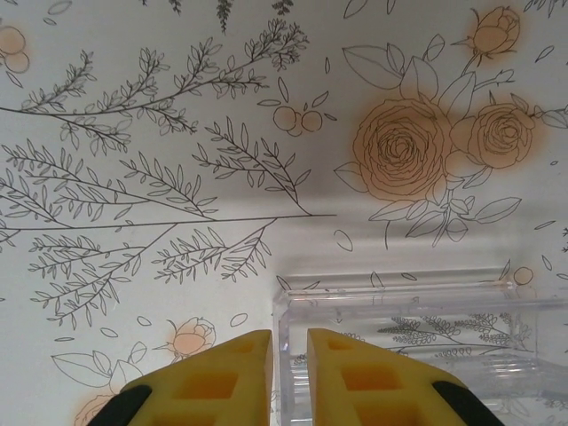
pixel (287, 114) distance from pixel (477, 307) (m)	0.116
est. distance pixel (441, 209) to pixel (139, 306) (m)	0.132
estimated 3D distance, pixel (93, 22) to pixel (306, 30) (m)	0.079
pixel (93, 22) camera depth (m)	0.127
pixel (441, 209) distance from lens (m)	0.143
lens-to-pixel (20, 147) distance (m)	0.133
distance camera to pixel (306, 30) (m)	0.131
